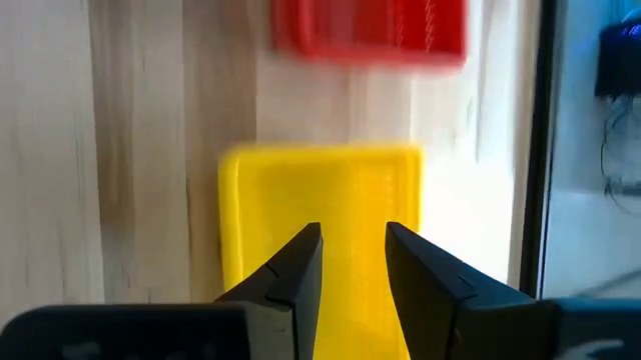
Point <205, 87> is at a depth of 19 centimeters.
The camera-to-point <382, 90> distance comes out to 26 centimeters.
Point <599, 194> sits 223 centimeters from the camera.
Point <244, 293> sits 6 centimeters from the camera.
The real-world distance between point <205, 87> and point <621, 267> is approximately 331 centimeters.
